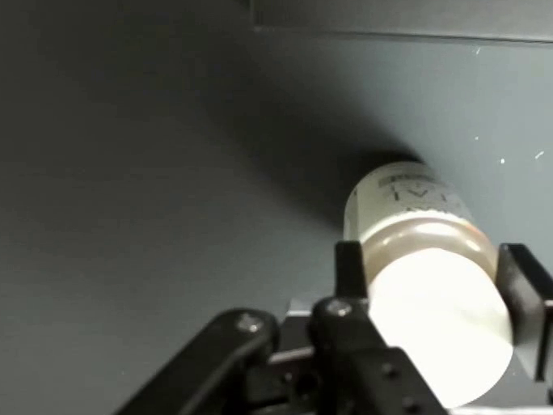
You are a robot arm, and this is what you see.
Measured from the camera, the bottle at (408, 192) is 208 millimetres away.
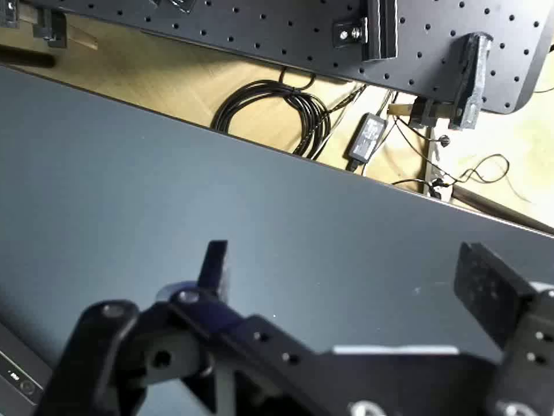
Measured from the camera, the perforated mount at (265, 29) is 489 millimetres away.
